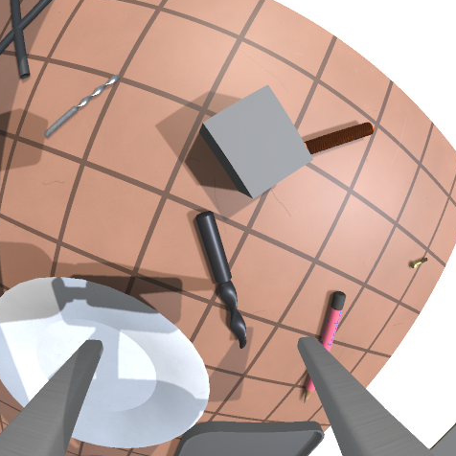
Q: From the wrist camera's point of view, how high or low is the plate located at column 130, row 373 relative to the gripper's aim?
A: Down 6.2 centimetres.
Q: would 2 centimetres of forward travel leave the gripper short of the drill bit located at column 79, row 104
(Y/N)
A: Y.
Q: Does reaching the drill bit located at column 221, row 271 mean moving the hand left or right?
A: Right.
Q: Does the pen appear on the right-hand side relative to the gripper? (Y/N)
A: Y.
